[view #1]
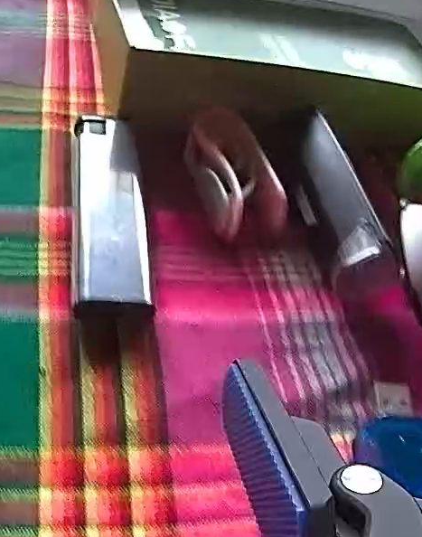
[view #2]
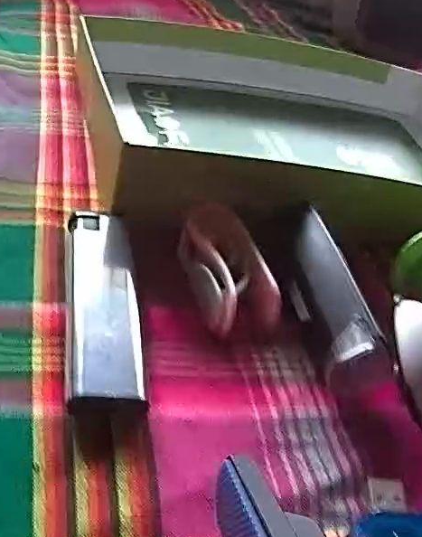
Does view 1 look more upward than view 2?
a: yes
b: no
b

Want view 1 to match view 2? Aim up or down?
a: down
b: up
b

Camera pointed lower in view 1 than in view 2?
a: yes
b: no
a

